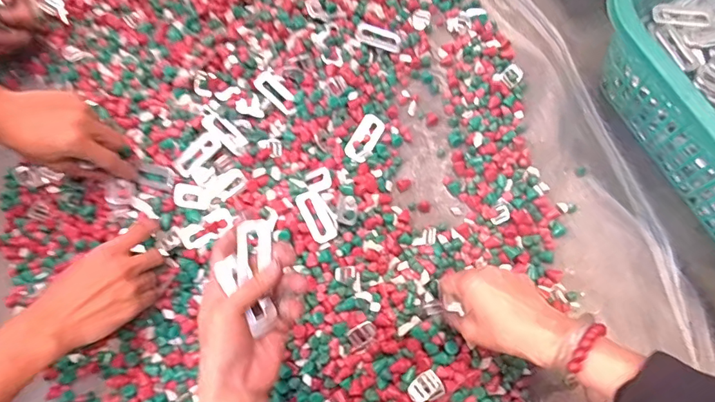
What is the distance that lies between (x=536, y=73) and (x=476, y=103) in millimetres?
81

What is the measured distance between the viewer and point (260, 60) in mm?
561

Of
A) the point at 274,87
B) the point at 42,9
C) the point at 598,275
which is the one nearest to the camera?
the point at 598,275

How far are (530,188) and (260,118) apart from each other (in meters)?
0.334

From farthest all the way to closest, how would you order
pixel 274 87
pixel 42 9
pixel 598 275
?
pixel 42 9 → pixel 274 87 → pixel 598 275

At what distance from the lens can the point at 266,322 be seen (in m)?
0.364

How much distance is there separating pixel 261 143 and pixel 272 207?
81 mm

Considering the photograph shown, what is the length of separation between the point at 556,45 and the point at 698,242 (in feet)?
0.924

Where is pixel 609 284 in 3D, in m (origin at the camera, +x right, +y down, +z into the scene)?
(0.274, 0.091, 0.503)

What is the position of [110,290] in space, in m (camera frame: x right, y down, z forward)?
(-0.237, 0.086, 0.444)

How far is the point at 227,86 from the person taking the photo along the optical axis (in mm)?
552

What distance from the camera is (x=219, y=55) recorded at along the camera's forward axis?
553 millimetres

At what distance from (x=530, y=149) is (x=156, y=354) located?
1.592 feet

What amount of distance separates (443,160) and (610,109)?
21.6 centimetres

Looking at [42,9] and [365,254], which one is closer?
[365,254]

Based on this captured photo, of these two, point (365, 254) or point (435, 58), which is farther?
point (435, 58)

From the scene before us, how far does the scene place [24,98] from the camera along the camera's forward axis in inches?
18.27

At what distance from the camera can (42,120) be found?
0.463 meters

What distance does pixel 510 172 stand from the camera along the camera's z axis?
546mm

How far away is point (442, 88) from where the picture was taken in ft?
1.909

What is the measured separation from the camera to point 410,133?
1.866ft

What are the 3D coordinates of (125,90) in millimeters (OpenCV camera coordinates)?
(-284, -135, 567)

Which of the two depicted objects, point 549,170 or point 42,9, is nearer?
point 549,170
